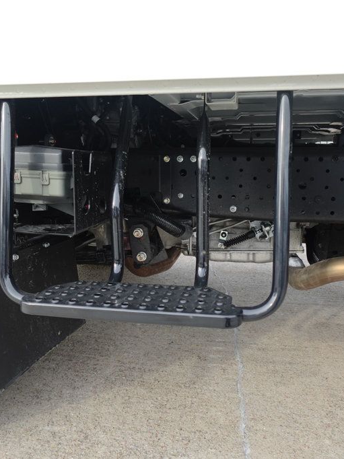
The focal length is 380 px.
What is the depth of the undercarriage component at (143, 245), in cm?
153.9
